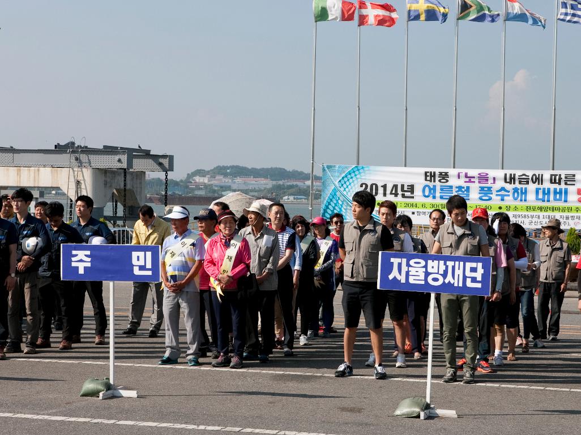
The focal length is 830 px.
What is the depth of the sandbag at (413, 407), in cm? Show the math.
Edges: (396, 408), (429, 408)
Physical size: about 28.7 cm
Size in the image = 429 - 396 = 33 px
Depth = focal length * physical size / size in the image = 830 * 28.7 / 33 = 721.8 cm
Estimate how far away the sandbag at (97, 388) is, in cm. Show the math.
Edges: (81, 387), (111, 387)
Physical size: about 28.3 cm
Size in the image = 111 - 81 = 30 px
Depth = focal length * physical size / size in the image = 830 * 28.3 / 30 = 783.0 cm
